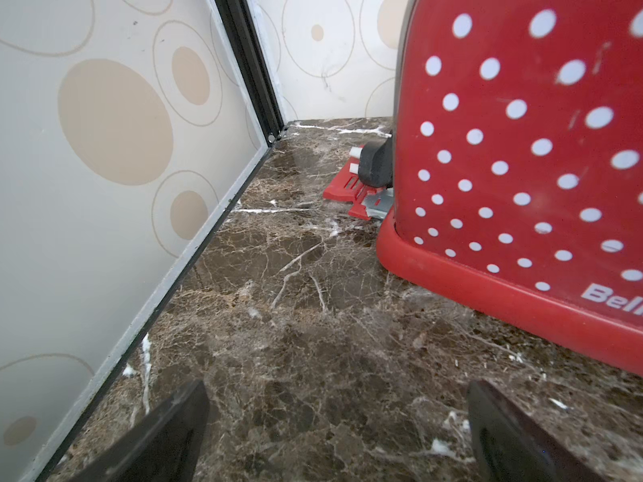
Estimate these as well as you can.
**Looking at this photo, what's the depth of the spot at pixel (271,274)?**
~24.3 cm

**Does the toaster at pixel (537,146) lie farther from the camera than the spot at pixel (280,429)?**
No

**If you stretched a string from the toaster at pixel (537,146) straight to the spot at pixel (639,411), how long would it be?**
~14.8 cm

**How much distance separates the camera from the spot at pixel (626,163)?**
~8.7 cm

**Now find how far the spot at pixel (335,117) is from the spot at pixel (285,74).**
~9.7 cm

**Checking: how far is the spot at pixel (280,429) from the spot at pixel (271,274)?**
~11.2 cm

